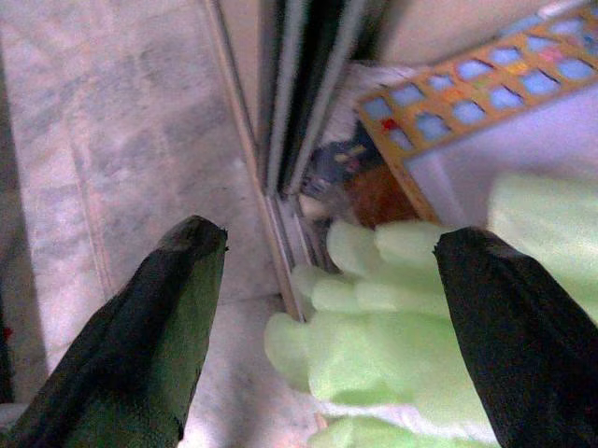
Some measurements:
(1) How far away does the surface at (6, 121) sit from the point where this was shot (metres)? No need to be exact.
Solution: 0.72
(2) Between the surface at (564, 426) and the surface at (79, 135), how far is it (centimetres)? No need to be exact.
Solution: 83
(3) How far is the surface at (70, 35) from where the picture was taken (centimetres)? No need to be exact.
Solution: 77
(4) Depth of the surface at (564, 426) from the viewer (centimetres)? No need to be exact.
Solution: 6
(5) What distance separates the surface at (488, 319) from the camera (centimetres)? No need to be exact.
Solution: 8
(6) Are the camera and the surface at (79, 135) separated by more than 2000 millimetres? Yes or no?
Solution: no
